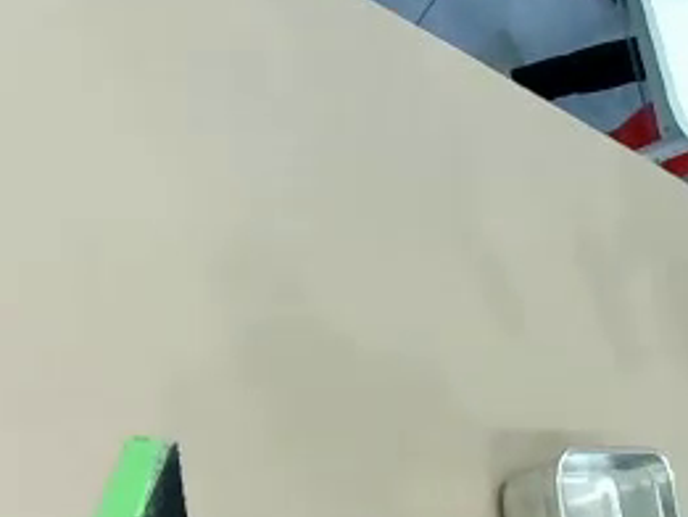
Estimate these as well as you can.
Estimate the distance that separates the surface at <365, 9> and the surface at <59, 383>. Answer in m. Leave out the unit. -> 0.396
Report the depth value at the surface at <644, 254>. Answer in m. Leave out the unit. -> 0.956
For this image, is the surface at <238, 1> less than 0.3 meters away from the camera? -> No
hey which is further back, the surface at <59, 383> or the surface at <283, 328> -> surface at <283, 328>
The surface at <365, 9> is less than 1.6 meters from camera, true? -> Yes
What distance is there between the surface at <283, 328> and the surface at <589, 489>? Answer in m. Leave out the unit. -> 0.261
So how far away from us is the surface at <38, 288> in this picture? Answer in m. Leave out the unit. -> 0.427
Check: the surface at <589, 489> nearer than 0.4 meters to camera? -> No
